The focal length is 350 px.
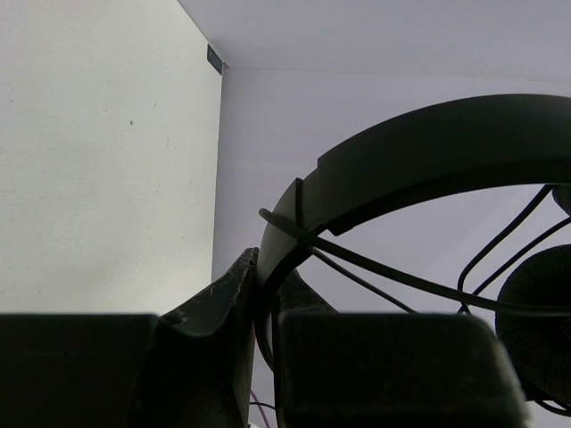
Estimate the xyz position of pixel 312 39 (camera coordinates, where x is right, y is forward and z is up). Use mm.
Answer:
(67, 688, 351)

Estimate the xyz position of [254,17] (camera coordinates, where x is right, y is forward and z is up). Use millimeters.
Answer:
(-42, 613, 353)

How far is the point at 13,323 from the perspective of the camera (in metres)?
0.035

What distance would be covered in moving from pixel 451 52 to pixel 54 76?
696mm

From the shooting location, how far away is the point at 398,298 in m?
0.860

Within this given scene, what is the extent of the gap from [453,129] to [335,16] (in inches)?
24.05

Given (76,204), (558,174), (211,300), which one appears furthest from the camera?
(76,204)

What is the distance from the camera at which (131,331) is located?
0.111ft

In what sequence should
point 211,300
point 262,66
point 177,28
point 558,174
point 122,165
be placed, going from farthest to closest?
point 262,66 → point 177,28 → point 122,165 → point 211,300 → point 558,174

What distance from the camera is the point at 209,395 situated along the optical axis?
0.061 m

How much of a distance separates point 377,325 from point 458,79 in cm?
96.2

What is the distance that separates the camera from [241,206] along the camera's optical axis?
0.923 meters

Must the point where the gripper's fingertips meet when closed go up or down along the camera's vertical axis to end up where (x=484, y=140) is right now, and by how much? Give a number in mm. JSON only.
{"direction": "up", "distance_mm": 32}

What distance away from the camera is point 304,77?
876 millimetres

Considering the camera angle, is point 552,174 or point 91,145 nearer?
point 552,174

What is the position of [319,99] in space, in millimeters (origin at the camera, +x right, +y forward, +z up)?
(103, 877, 296)

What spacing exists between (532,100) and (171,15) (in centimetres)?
60.2

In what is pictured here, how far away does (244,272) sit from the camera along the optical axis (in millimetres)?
112

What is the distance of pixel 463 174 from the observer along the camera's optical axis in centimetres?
6.7

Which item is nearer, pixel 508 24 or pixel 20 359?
pixel 20 359

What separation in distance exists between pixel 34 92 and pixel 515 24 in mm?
692

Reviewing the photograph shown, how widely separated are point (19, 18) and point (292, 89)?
66.4 cm

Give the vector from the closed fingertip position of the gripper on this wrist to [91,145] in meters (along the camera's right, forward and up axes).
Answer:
(-0.204, 0.239, 0.097)

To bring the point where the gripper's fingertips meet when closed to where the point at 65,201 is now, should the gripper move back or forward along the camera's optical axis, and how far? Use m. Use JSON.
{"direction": "forward", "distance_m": 0.207}

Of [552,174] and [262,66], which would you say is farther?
[262,66]

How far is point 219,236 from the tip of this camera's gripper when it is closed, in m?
0.802

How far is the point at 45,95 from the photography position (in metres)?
0.320
